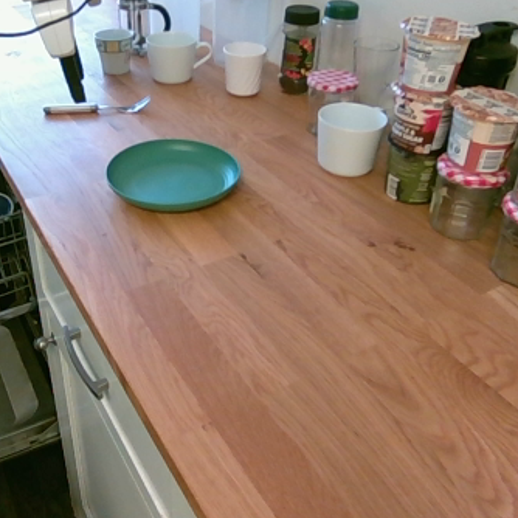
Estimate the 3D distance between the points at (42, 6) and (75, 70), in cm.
11.6
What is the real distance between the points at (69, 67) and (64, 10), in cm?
10.3
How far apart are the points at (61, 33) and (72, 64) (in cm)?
7.5
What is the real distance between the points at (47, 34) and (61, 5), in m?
0.04
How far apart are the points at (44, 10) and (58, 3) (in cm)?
2.1
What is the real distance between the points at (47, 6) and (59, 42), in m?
0.05
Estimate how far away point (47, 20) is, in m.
0.81
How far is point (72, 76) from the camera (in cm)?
90.6
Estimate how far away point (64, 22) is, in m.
0.81
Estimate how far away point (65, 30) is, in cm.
81.9
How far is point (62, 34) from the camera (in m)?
0.82
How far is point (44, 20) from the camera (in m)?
0.81
